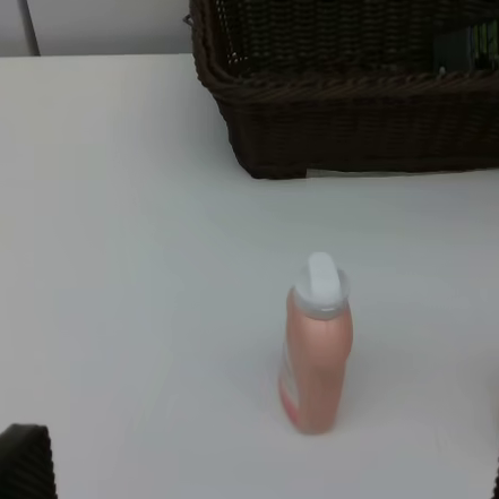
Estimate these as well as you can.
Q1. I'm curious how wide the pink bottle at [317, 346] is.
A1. around 4cm

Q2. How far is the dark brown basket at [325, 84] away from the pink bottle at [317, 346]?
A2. around 20cm

